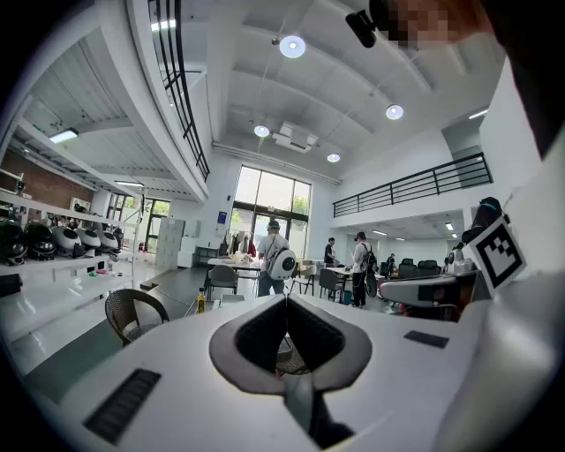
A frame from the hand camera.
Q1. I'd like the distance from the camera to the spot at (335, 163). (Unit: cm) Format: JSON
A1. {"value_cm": 640}

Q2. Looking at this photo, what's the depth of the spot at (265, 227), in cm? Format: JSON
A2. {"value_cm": 562}

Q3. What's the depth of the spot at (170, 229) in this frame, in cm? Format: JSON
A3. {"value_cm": 381}

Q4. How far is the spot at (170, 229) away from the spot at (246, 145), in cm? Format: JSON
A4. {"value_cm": 460}

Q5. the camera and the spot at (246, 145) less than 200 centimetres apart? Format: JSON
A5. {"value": false}

